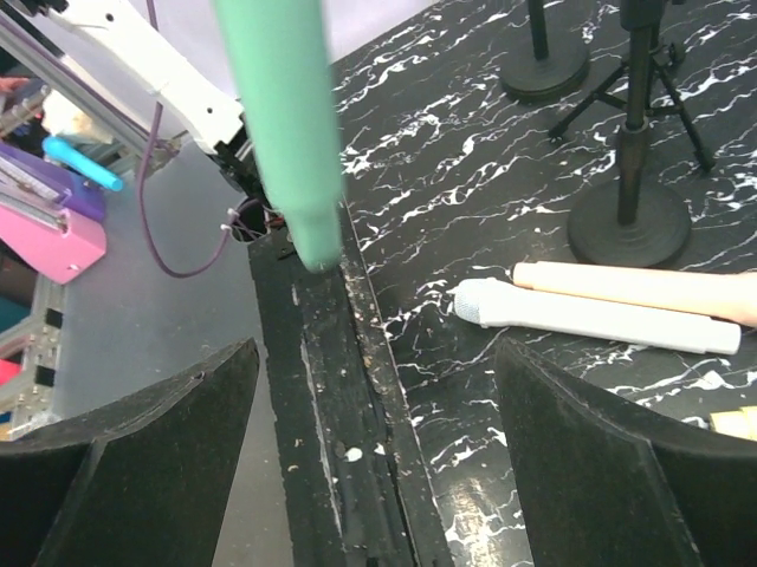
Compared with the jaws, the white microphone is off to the right.
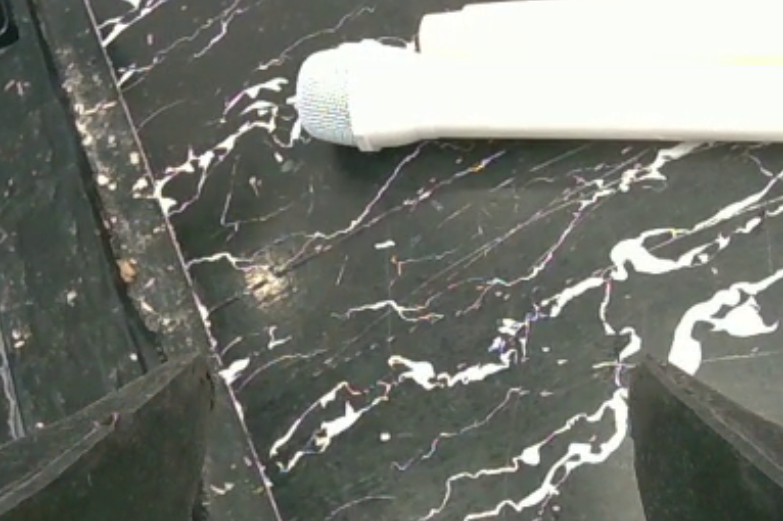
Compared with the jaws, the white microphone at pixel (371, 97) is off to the left.
